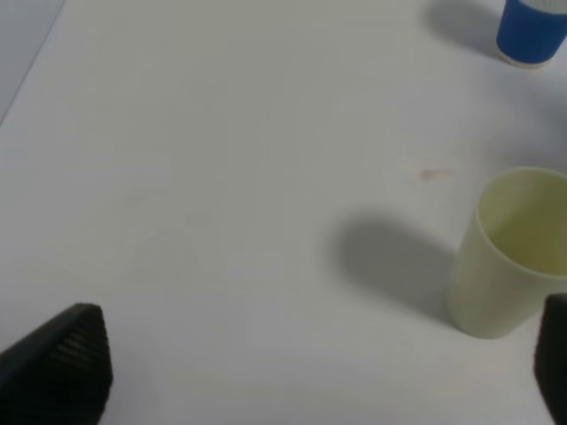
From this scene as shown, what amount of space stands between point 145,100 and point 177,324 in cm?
23.8

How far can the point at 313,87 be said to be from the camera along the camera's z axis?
51.7 cm

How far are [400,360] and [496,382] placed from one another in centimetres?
5.8

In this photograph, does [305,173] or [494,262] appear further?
[305,173]

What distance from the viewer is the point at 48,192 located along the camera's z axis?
0.428 meters

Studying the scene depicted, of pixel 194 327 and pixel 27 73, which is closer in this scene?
pixel 194 327

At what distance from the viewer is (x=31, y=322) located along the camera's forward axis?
35.5 cm

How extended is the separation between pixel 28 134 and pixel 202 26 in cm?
21.8

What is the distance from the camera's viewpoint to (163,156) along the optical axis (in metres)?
0.455

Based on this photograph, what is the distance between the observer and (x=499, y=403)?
32.4cm

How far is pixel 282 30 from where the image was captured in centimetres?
57.8

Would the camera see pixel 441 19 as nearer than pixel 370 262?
No

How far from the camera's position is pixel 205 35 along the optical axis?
0.572m

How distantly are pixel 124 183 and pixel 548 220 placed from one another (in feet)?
1.008

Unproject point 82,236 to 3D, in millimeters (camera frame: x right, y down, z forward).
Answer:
(-147, 20, 400)

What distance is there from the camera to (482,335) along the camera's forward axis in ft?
1.147

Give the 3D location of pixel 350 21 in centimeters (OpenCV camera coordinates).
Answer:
(7.4, -20.4, 58.9)

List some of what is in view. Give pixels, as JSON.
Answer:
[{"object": "pale yellow-green cup", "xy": [509, 256]}]
